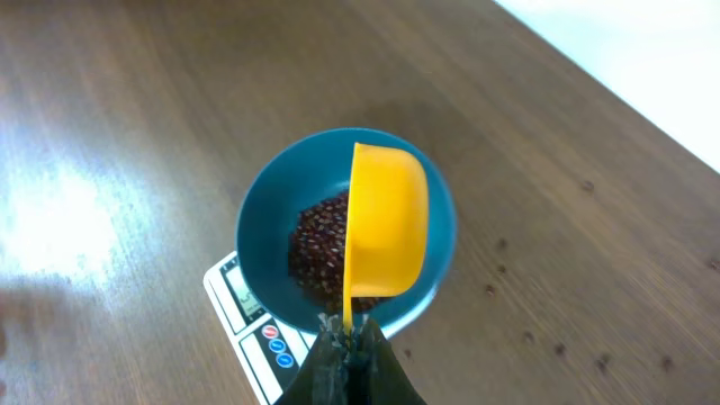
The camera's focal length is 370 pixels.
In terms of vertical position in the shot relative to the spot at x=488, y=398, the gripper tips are further up.
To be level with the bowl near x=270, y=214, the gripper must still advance 21.8 cm.
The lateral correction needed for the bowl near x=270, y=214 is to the left.
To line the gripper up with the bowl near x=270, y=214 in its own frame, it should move 7.8 cm to the left and 7.3 cm down.
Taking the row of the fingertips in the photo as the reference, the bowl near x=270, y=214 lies above it.
